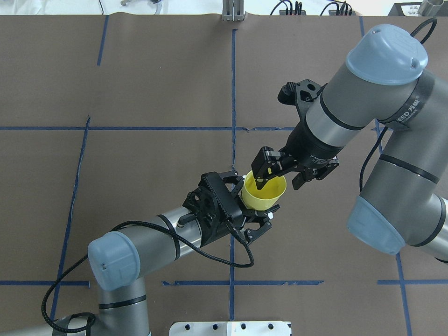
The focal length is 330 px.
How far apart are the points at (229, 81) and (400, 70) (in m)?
0.65
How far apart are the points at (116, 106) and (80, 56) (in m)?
0.21
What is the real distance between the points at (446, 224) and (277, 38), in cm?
78.6
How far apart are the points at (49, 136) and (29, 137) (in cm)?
5.1
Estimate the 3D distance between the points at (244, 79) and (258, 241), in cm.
46.9
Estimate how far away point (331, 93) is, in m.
0.41
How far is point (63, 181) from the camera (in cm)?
83.6
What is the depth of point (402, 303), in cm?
74.0
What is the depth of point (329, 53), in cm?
98.8
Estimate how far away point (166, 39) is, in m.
1.00
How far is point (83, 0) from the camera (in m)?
1.20
